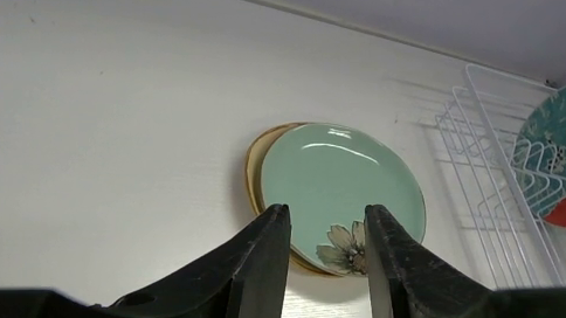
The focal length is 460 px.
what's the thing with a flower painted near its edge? it's a pale green plate.
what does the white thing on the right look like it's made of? coated metal wire
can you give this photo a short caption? gripper over stacked plates near a dish rack
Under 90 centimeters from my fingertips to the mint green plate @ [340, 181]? Yes.
